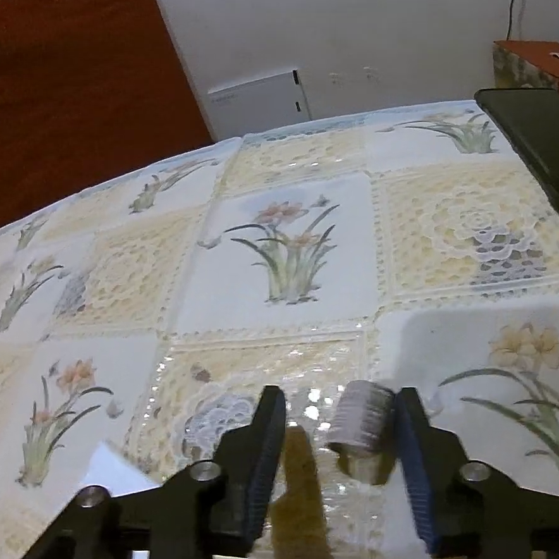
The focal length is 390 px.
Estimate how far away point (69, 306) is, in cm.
20.8
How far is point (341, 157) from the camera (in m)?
0.242
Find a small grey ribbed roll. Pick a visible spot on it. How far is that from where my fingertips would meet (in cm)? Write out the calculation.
Where the fingertips would meet: pixel (340, 403), depth: about 12.9 cm
Small grey ribbed roll: pixel (362, 413), depth: about 11.4 cm
Ahead = object depth - fingertip depth = 11.4 - 12.9 = -1.5 cm
Right of the fingertips: about 0.6 cm
Down from the fingertips: about -0.1 cm
Total distance = sqrt(ahead^2 + right^2 + down^2) = sqrt((-1.5)^2 + 0.6^2 + (-0.1)^2) = 1.6 cm
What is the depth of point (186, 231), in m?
0.226
